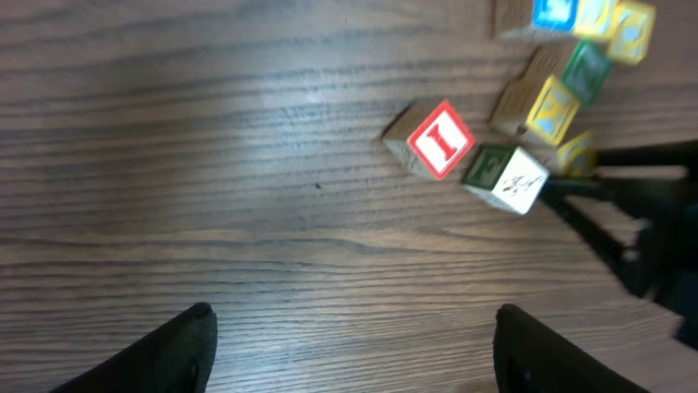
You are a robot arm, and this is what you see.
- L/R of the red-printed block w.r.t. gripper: right
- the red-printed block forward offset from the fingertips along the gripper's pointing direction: 103 millimetres
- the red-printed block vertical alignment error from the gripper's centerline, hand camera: 20 millimetres up
